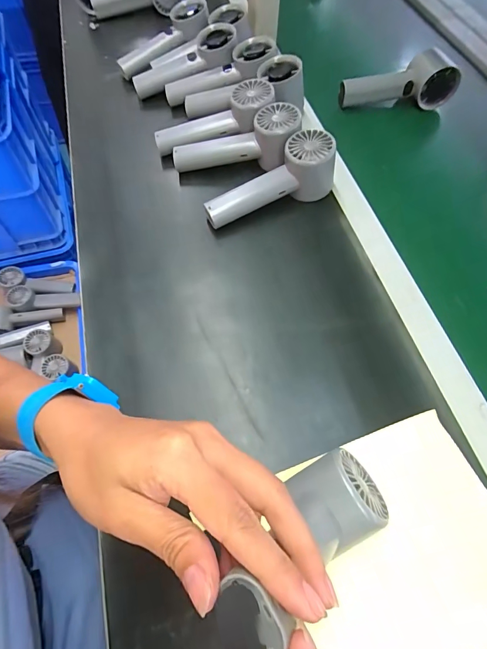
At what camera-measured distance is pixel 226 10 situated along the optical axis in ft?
1.799

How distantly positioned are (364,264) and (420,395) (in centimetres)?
15.1

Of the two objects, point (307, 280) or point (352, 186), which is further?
point (352, 186)

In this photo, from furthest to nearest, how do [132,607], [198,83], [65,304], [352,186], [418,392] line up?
[65,304], [198,83], [352,186], [418,392], [132,607]

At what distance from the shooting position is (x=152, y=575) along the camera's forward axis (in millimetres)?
275

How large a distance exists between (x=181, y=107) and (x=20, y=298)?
547 mm

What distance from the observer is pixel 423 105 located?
0.524 meters

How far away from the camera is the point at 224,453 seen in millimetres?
176

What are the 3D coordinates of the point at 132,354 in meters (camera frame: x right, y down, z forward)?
(-0.109, 0.029, 0.360)

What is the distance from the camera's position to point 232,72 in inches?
19.73

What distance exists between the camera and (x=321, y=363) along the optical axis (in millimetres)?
342

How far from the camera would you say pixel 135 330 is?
0.373 meters

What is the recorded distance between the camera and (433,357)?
0.342 m

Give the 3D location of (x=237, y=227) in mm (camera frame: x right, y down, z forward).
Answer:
(-7, -113, 425)

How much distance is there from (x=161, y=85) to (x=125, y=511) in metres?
0.573

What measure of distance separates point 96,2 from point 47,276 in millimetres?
558

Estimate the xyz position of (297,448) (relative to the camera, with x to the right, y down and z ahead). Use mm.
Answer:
(46, 105, 311)

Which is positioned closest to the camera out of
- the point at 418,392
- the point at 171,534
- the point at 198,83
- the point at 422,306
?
the point at 171,534

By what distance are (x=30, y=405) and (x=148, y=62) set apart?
1.782ft

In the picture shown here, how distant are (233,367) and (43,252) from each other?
2.535 feet

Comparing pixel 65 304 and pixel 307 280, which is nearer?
pixel 307 280

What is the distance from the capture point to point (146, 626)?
25.8cm
